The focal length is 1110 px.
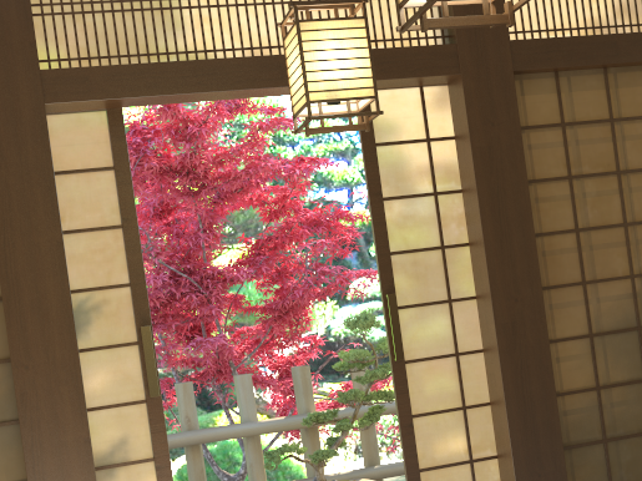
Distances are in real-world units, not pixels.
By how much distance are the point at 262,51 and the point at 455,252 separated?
125 cm

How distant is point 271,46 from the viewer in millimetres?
4890

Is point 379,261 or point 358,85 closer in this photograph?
point 358,85

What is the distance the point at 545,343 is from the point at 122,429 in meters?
1.90

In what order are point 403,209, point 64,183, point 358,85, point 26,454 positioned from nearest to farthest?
point 358,85 → point 26,454 → point 64,183 → point 403,209

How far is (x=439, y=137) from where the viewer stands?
5.13 metres

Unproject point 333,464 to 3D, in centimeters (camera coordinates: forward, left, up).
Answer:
(1116, -12, -228)

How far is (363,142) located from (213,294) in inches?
114

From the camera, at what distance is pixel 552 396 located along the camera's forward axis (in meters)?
4.93

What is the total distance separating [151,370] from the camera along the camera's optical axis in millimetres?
4700

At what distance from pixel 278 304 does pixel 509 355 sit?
327 centimetres

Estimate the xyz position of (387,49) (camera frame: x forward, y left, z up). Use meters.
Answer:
(4.91, -0.29, 0.84)

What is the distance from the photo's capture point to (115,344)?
4.73 m

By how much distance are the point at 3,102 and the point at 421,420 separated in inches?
88.0

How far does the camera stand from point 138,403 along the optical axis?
4.73 m

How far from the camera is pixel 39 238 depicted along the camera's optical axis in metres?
4.52

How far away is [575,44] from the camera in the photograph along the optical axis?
5116mm

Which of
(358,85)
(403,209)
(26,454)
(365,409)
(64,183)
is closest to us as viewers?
(358,85)

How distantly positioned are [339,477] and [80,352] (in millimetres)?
3129

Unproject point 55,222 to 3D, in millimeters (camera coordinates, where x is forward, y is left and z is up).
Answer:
(4534, 1057, 68)

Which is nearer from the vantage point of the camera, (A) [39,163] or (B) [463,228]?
(A) [39,163]

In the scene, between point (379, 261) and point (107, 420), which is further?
point (379, 261)

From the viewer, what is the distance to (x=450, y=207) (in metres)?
5.12
